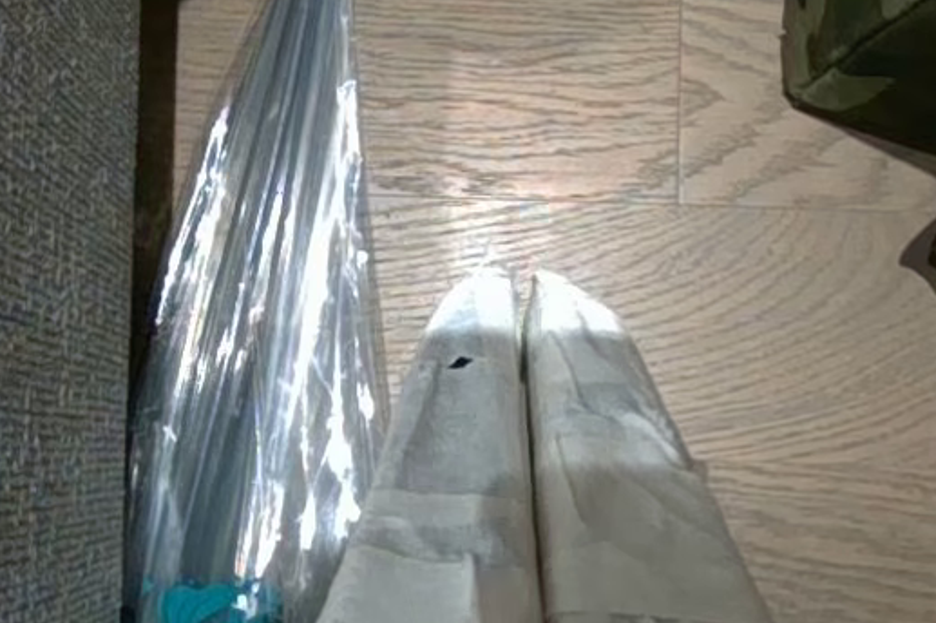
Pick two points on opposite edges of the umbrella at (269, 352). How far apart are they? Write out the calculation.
Real size: about 11.3 cm
Endpoints: (154, 336), (378, 367)
Size in pixels = sqrt((378 - 154)^2 + (367 - 336)^2) = 226 px
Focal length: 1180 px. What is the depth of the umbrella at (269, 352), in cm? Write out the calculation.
Distance from the camera = focal length * real size / size in pixels = 1180 * 11.3 / 226 = 59.0 cm
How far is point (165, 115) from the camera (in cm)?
63.2
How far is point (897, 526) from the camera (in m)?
0.60
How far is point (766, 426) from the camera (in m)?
0.61
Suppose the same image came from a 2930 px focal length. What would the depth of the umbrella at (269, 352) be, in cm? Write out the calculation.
Distance from the camera = focal length * real size / size in pixels = 2930 * 11.3 / 226 = 146.5 cm
